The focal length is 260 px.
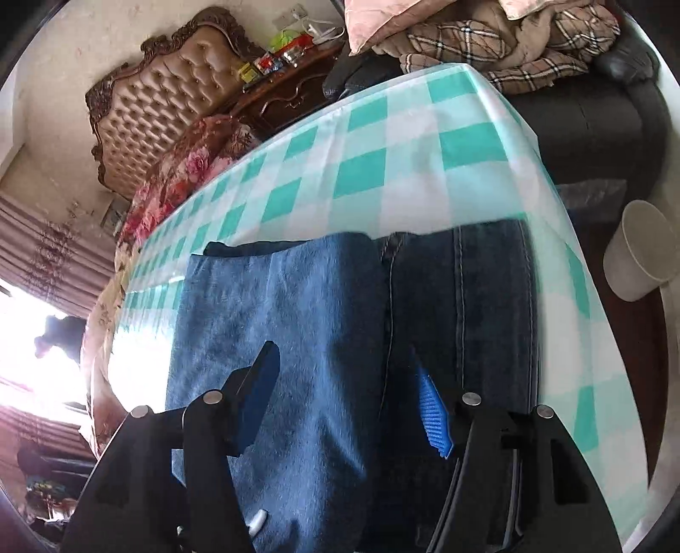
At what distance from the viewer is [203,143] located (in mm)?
1007

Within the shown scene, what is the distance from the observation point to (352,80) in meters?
0.426

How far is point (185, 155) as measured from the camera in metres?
1.034

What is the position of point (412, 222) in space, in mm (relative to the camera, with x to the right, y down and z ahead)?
(55, -47, 193)

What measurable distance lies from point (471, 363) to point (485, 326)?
0.021 m

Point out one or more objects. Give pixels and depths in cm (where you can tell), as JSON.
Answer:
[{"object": "tufted brown headboard", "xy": [157, 106], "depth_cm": 109.2}, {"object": "white bin", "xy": [642, 251]}, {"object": "cluttered nightstand", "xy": [281, 72], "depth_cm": 79.0}, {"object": "green-and-white checked tablecloth", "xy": [404, 141], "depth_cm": 23.2}]

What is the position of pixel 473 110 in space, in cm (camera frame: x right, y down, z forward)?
(13.1, -17.2, 19.6)

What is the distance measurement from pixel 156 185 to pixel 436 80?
173.5 cm

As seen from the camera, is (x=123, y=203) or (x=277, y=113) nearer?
(x=277, y=113)

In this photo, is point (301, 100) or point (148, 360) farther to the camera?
point (301, 100)

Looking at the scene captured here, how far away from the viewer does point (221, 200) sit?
0.439 m

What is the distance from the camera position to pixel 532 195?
14.3 cm

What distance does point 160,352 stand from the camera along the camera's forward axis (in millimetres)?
389

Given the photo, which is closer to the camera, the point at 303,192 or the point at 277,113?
the point at 303,192

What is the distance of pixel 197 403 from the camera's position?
0.215ft

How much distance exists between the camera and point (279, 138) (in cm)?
40.3

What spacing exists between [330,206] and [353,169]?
0.160ft

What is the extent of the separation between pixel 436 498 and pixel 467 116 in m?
0.305
